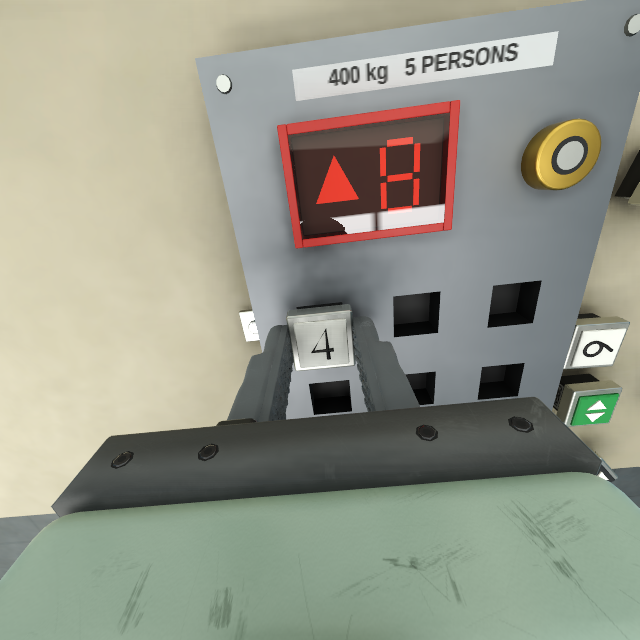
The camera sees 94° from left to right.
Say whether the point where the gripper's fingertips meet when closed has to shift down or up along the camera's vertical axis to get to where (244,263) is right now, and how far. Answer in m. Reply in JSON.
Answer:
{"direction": "up", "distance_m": 0.040}

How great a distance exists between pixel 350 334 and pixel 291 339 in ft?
0.102

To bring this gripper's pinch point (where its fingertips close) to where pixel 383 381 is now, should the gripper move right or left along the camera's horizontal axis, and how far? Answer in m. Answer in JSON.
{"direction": "right", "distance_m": 0.021}

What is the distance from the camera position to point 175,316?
0.212 metres

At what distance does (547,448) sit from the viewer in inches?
2.37

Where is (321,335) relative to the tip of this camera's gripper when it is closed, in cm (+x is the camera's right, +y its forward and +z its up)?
(0.0, -1.0, 0.1)

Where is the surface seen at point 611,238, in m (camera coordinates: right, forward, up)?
(0.187, 0.190, 0.052)

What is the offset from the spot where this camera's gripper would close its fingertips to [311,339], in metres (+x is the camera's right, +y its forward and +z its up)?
(-0.006, -0.009, -0.001)

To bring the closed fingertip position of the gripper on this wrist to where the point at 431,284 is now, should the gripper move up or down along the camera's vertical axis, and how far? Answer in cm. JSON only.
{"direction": "up", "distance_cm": 2.9}

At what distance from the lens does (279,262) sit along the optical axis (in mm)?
162

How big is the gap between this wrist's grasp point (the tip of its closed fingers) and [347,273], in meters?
0.038

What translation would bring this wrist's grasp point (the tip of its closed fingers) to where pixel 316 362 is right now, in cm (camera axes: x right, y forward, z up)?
(-0.3, -0.4, -1.4)

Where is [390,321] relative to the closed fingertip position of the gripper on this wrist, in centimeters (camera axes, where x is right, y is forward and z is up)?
(4.1, 1.3, 0.8)

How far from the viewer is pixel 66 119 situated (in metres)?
0.162

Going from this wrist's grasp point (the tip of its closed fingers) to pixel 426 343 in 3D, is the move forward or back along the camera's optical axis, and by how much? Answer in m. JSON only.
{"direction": "forward", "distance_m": 0.020}

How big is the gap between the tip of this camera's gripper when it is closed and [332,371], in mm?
38

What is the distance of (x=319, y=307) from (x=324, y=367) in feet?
0.110

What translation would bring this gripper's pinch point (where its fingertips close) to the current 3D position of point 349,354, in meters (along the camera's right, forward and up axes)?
(0.015, -0.003, -0.009)

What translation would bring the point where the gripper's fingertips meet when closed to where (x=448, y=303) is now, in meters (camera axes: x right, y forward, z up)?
(0.073, 0.008, 0.019)

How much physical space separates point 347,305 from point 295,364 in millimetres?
43
